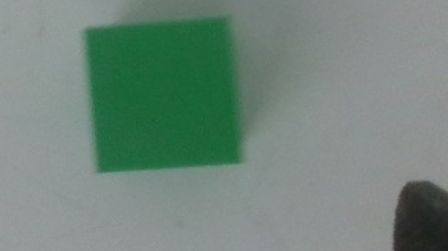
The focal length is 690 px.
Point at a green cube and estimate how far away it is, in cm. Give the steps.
Location: (164, 91)
Edges: (91, 101), (239, 89)
Span in the image = √((239 − 91)² + (101 − 89)²) = 148 px
True span ≈ 4.8 cm
Depth = focal length × true span ÷ span in the image = 690 × 4.8 ÷ 148 = 22.4 cm
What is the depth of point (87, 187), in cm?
27.7
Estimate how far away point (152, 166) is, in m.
0.223
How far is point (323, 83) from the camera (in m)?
0.270
